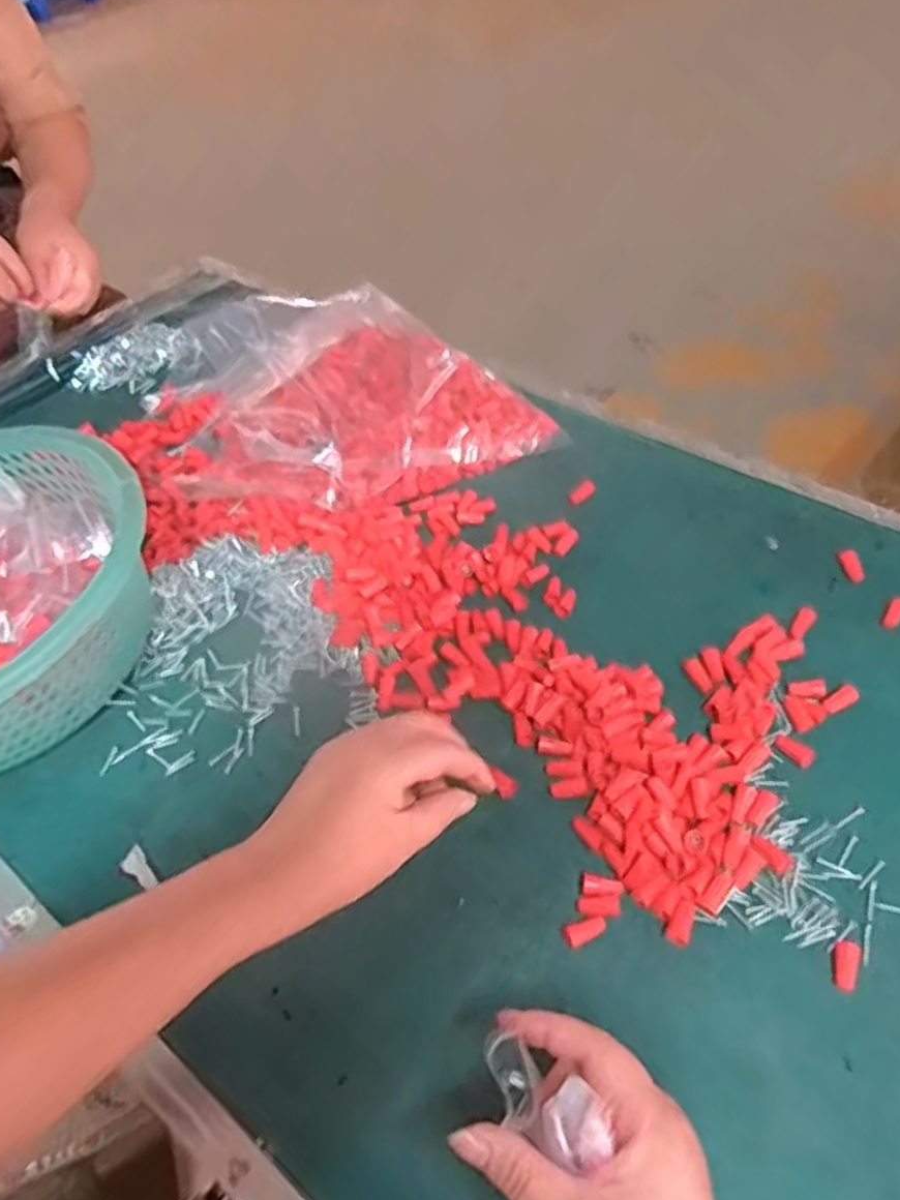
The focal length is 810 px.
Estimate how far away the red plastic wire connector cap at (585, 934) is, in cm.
42.8
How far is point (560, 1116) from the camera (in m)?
0.313
